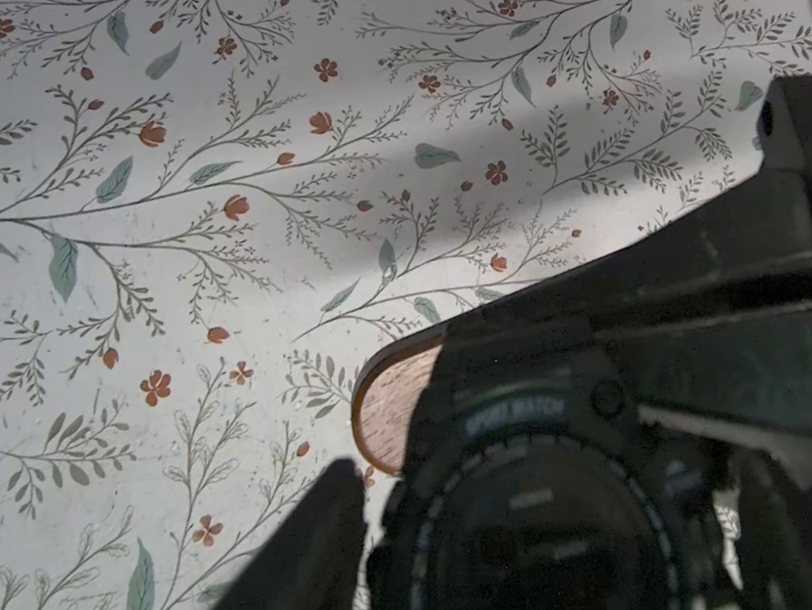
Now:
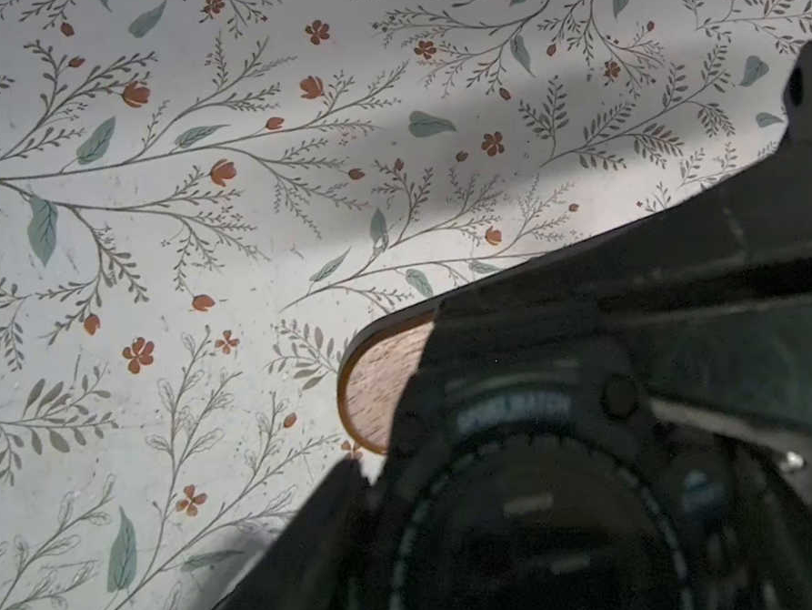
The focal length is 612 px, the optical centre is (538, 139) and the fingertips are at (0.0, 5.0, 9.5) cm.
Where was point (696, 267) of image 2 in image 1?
[676, 285]
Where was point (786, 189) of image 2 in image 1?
[756, 213]
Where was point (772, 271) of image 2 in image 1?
[743, 287]
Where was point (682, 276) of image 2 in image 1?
[664, 293]
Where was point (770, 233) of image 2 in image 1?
[741, 252]
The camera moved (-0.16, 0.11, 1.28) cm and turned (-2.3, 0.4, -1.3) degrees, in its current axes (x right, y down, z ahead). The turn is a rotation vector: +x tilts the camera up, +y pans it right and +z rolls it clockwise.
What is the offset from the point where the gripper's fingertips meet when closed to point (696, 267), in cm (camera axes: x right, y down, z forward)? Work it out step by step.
Match in image 1: (676, 285)
Lens distortion: small
Corrected for the turn = (676, 285) rotated by (2.3, -0.4, 1.3) degrees = (667, 262)
Disparity in x = 667 - 696 = -29 px
Pixels from centre = 667 - 538 = 129 px
Depth = (focal length * move right - pixels from centre * move ahead) / disparity = (612 * (-0.16) - 129 * 1.28) / (-29) = (-97.92 - 165.12) / (-29) = -263.04 / (-29) = 9.1 cm
Right of the camera = (x - centre x) * depth / focal length = (696 - 538) * 9.1 / 612 = 2.3 cm
Down from the camera = (y - centre y) * depth / focal length = (267 - 139) * 9.1 / 612 = 1.9 cm
Offset = (right, down, depth) - fingertips = (2.3, 1.9, 9.1) - (0.0, 5.0, 9.5) = (2.3, -3.1, -0.4) cm
Between the fingers? no
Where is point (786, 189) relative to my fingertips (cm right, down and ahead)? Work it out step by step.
Match in image 1: (756, 213)
Lens distortion: small
Corrected for the turn = (756, 213) rotated by (2.3, -0.4, 1.3) degrees = (749, 193)
Disparity in x = 749 - 786 = -37 px
Pixels from centre = 749 - 538 = 211 px
Depth = (focal length * move right - pixels from centre * move ahead) / disparity = (612 * (-0.16) - 211 * 1.28) / (-37) = (-97.92 - 270.08) / (-37) = -368 / (-37) = 9.9 cm
Right of the camera = (x - centre x) * depth / focal length = (786 - 538) * 9.9 / 612 = 4.0 cm
Down from the camera = (y - centre y) * depth / focal length = (189 - 139) * 9.9 / 612 = 0.8 cm
Offset = (right, down, depth) - fingertips = (4.0, 0.8, 9.9) - (0.0, 5.0, 9.5) = (4.0, -4.2, 0.4) cm
Between the fingers? no
